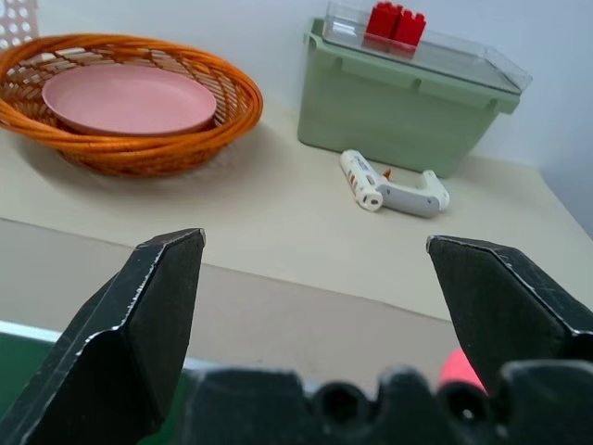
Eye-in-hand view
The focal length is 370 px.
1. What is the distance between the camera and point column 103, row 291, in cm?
Approximately 6.3 cm.
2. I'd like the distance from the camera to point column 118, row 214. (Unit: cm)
The depth is 33.0 cm.
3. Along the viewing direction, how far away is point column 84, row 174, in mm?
Estimated at 360 mm.
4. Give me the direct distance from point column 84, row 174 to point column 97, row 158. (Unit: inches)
Just about 2.4 in.
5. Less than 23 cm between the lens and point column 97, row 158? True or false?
False
